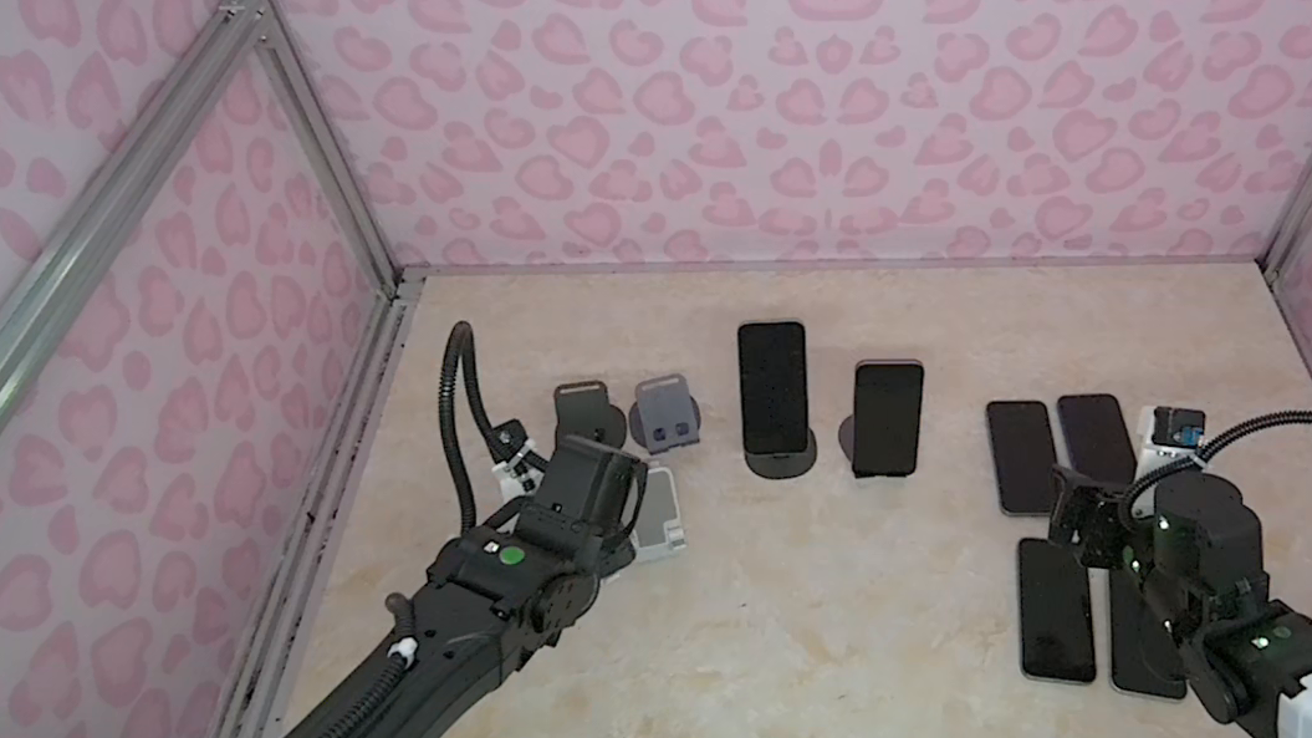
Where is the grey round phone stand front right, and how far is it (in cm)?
(664, 416), 102.8 cm
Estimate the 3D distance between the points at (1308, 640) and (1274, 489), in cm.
45.8
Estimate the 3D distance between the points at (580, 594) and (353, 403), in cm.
66.0
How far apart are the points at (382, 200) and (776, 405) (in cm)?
58.8
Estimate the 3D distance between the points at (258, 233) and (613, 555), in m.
0.56
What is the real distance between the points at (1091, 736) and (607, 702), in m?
0.45
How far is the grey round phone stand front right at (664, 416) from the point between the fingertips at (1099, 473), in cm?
45.8
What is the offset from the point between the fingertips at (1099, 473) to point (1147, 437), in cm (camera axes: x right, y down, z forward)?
0.3, -4.3, -10.4
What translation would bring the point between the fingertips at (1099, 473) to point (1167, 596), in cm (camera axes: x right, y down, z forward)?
-1.1, 6.6, -17.6
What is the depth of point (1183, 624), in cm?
66.5
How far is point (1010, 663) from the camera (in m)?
0.89
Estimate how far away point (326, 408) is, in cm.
113.1
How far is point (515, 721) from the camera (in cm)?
86.9
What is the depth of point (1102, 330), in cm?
117.6
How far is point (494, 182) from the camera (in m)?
1.15
